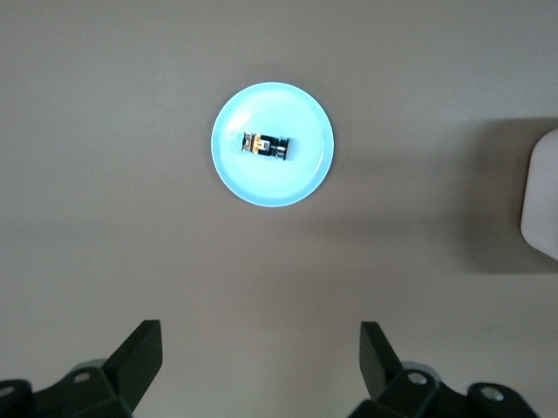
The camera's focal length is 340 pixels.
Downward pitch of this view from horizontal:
78 deg
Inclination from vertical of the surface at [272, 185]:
89 deg
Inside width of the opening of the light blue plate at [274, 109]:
17 centimeters
